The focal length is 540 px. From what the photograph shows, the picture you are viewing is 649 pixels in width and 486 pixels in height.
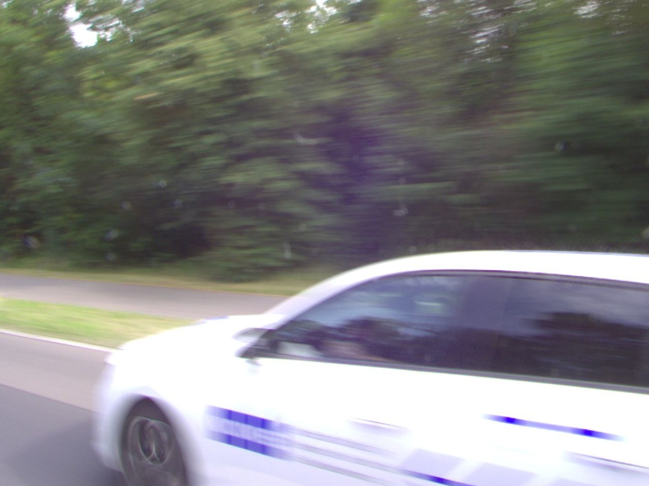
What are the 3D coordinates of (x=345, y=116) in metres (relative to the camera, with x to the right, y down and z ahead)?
(0.94, -5.21, 22.88)

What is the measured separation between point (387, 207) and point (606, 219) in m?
5.19

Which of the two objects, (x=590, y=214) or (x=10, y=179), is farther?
(x=10, y=179)

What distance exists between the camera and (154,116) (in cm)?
1325

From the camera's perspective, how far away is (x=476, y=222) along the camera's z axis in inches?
496

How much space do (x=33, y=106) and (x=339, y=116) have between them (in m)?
12.5

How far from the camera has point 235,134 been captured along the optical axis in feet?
44.2

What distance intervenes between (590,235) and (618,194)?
38.5 inches

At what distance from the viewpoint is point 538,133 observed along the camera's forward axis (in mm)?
9721

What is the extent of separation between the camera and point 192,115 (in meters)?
16.2

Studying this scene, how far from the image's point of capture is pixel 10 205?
25035 millimetres

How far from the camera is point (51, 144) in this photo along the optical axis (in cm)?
1962

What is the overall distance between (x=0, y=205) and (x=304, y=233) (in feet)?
56.8

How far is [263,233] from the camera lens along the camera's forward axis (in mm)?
14315

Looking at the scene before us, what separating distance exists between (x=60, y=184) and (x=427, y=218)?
41.2 feet

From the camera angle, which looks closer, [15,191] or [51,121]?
[51,121]

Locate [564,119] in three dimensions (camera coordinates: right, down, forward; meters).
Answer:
(4.41, -2.18, 9.57)

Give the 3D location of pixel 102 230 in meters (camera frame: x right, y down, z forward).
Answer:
(-7.94, -0.45, 19.91)

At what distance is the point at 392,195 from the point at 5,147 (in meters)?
20.4

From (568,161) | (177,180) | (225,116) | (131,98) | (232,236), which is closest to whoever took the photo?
(568,161)

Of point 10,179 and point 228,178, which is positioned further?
point 10,179

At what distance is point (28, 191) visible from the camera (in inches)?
1020

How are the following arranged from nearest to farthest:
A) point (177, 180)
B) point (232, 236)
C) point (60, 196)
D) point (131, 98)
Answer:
point (131, 98), point (232, 236), point (177, 180), point (60, 196)
